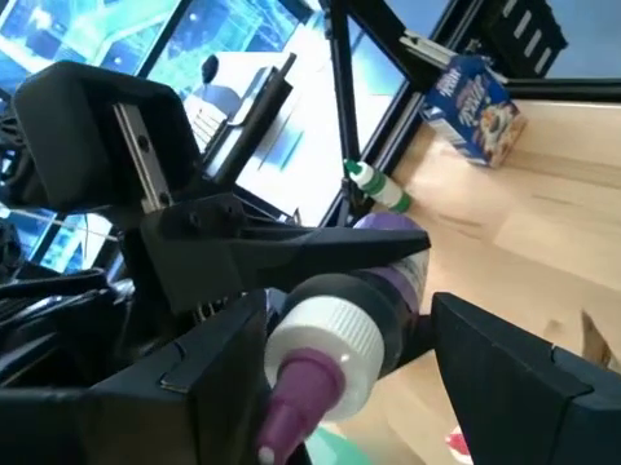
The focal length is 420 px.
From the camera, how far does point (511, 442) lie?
0.230 ft

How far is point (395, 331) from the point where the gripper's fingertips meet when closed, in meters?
0.013

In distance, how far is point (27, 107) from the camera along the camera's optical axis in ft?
0.387

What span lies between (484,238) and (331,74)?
0.295 m

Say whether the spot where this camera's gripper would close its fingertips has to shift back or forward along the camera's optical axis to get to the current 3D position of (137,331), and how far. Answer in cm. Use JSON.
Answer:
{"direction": "forward", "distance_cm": 2.7}

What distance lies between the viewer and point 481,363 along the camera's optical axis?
0.079 metres

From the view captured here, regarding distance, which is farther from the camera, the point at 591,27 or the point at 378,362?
the point at 591,27

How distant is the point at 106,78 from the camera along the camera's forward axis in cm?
13.0

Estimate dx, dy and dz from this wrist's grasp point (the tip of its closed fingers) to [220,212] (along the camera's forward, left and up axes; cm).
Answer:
(3.9, 4.2, 2.7)

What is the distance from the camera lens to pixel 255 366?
0.091 m

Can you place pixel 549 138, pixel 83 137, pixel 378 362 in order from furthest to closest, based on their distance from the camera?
pixel 549 138, pixel 83 137, pixel 378 362

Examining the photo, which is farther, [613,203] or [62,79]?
[613,203]

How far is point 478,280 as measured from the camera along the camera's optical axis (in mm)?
465

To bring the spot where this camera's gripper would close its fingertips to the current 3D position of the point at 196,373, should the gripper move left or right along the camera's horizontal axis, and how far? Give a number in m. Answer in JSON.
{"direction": "left", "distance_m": 0.027}

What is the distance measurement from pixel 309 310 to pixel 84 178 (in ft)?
0.253

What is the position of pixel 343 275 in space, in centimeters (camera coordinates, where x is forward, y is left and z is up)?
(11.3, -0.9, -1.2)

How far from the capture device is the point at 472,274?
472 millimetres

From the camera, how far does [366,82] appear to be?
2.457 ft

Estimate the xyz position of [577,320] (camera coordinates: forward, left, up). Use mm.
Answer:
(376, -242, -80)

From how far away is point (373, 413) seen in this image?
48.7cm

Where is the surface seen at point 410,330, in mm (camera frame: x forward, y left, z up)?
(115, -28, -27)

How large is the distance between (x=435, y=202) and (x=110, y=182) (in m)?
0.489

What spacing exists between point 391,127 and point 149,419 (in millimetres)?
673

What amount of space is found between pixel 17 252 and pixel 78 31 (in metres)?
3.032

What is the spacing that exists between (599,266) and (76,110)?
430 mm

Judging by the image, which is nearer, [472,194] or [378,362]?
[378,362]

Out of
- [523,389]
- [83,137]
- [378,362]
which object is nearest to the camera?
[523,389]
